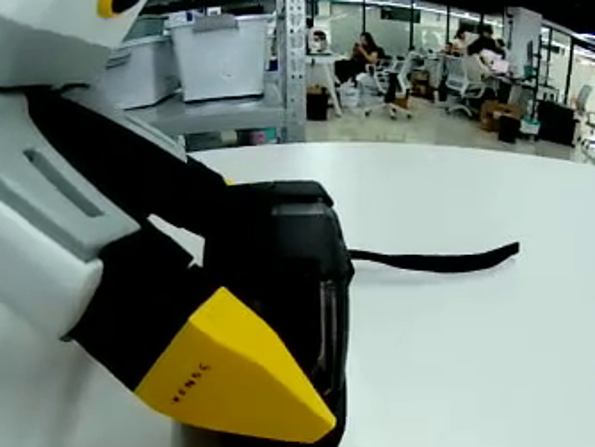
point (481, 136) distance from lens: 384.4 centimetres
point (316, 155) observed depth: 44.6 centimetres
estimated depth of point (237, 428): 7.2 centimetres
farther object (point (570, 376) | point (227, 47)): Point (227, 47)
point (325, 4) depth (from camera): 528.8 centimetres
depth reading for point (182, 43): 97.7 centimetres
line length point (325, 4) to point (227, 47): 527.5 centimetres
